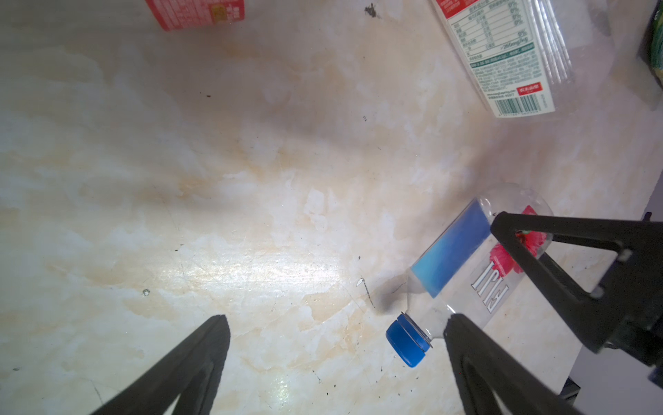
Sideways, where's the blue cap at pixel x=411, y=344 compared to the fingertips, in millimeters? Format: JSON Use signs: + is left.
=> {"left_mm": -59}
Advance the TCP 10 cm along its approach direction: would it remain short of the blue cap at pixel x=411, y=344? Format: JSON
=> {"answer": false}
